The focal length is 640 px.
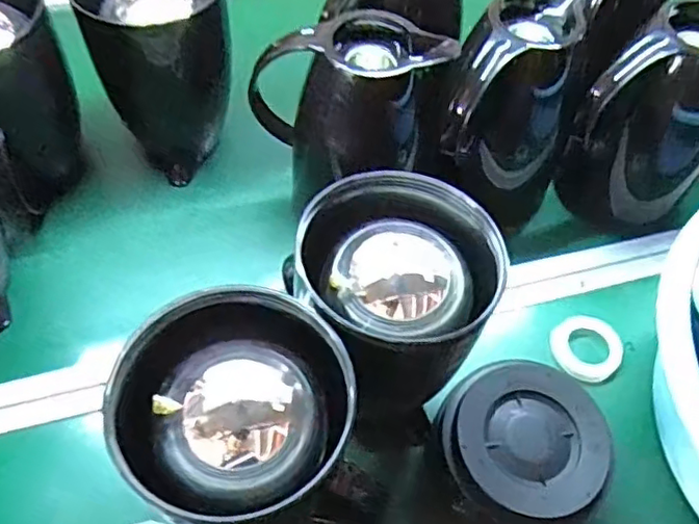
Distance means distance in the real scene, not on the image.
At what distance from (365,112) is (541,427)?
10.82 inches

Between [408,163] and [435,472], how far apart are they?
25.6 cm

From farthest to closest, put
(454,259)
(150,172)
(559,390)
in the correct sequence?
1. (150,172)
2. (559,390)
3. (454,259)

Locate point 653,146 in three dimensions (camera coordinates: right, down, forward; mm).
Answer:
(280, -107, 589)

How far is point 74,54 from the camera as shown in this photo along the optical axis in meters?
0.57

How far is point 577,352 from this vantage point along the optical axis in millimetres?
563

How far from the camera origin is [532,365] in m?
0.49

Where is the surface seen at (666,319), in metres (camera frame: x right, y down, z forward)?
(0.220, 0.040, 0.443)

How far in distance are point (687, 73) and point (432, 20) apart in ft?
0.73

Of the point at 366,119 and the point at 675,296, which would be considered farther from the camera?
the point at 366,119

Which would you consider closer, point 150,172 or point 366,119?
point 366,119

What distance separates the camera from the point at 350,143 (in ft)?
1.72

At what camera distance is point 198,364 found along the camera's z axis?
0.37 m

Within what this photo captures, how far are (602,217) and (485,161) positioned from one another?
0.499ft

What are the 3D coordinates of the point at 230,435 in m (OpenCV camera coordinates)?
(-0.068, 0.099, 0.364)

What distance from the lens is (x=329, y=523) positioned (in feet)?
1.50

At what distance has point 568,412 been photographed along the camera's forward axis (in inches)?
18.64

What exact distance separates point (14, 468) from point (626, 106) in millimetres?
605

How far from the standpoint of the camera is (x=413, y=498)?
0.50 m

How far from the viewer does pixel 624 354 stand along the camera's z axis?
0.56 m

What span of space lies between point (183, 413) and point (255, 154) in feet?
1.19

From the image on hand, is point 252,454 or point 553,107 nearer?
point 252,454

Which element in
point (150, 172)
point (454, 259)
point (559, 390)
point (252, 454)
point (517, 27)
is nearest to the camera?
point (252, 454)
